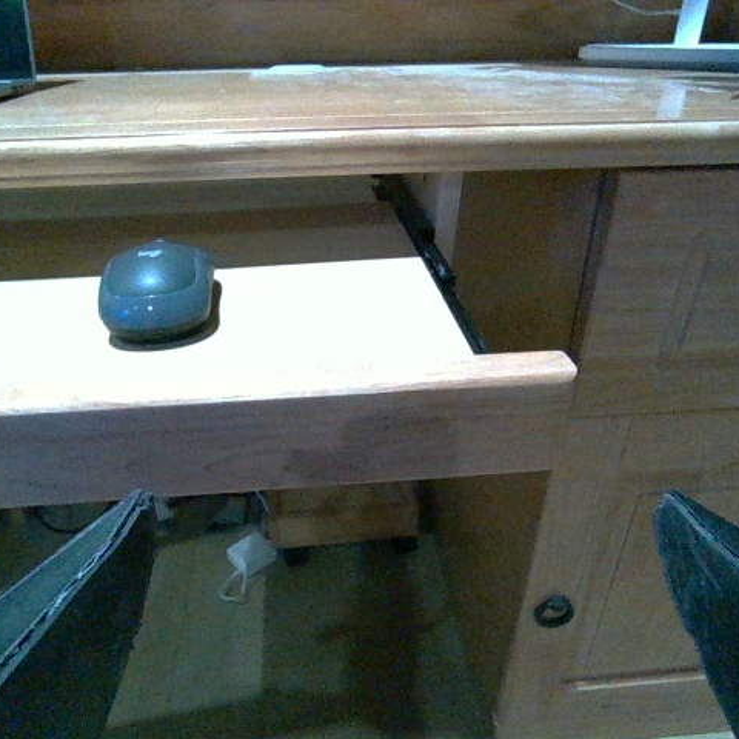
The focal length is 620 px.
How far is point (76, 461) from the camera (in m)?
0.231
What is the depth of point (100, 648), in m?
0.083
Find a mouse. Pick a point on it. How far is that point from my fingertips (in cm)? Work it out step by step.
Where the fingertips would meet: at (397, 514), depth ≈ 10.0 cm
Mouse: at (156, 285), depth ≈ 30.3 cm
Forward = object depth - fingertip depth = 30.3 - 10.0 = 20.3 cm
Right of the fingertips ≈ -10.3 cm
Down from the fingertips ≈ -6.8 cm
Straight-line distance = √(forward² + right² + down²) = √(20.3² + (-10.3)² + (-6.8)²) = 23.8 cm
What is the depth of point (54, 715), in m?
0.074
